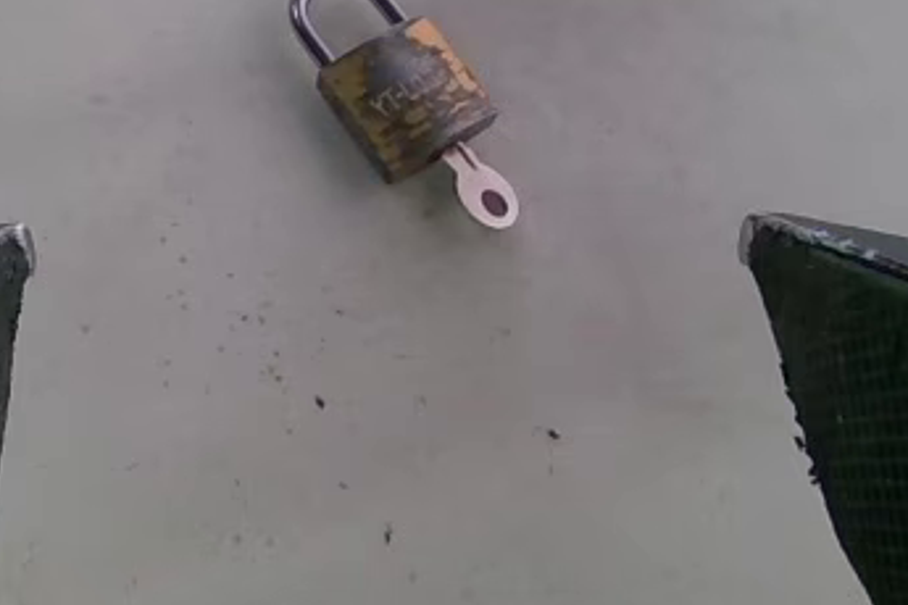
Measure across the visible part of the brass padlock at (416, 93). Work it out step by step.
Actual size ≈ 2.3 cm
Endpoints: (357, 138), (460, 61)
Size in the image = sqrt((460 - 357)^2 + (138 - 61)^2) = 129 px
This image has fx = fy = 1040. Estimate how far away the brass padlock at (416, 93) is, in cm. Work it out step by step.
Distance = focal length * actual size / size in the image = 1040 * 2.3 / 129 = 18.5 cm
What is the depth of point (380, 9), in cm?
19.4
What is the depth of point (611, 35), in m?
0.198
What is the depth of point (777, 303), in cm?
9.8
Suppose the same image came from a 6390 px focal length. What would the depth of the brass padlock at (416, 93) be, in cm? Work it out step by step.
Distance = focal length * actual size / size in the image = 6390 * 2.3 / 129 = 113.9 cm
